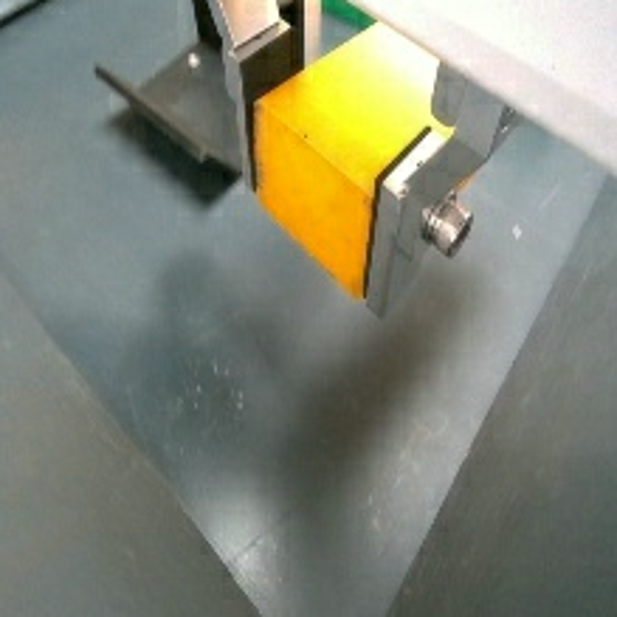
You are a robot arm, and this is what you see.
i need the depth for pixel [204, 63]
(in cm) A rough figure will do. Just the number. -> 37
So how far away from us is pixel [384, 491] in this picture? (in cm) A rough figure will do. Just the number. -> 22
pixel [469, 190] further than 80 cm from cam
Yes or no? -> No.
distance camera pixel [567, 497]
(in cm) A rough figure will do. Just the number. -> 17
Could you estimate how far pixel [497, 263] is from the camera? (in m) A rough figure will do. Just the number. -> 0.29
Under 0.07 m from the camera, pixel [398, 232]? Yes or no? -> No.
